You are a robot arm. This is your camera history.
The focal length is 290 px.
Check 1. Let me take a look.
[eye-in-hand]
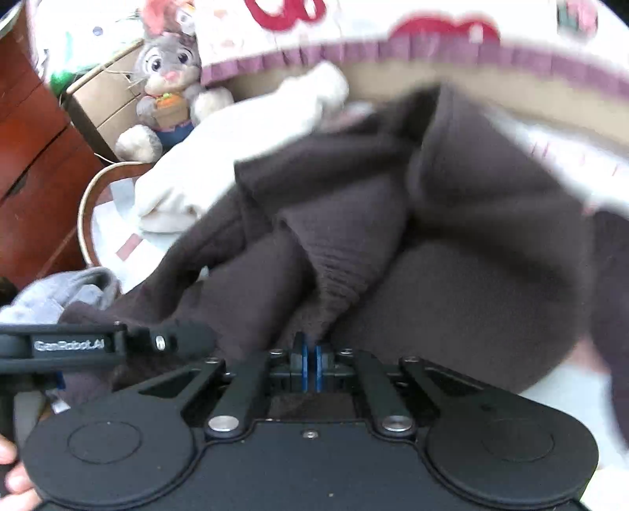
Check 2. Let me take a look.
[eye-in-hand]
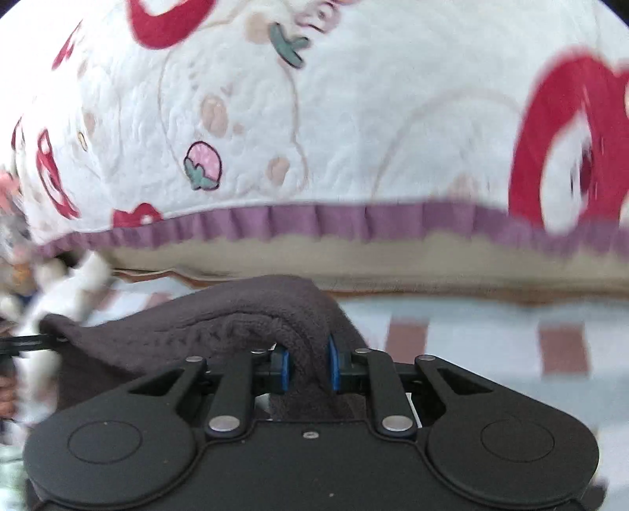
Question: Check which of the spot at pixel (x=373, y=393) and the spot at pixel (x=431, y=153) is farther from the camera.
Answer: the spot at pixel (x=431, y=153)

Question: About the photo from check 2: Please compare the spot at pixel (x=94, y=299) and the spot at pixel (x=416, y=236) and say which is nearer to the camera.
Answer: the spot at pixel (x=416, y=236)

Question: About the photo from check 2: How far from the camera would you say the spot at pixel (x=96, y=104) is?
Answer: 0.285 metres

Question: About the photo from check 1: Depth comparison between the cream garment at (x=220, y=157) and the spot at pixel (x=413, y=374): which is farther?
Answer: the cream garment at (x=220, y=157)

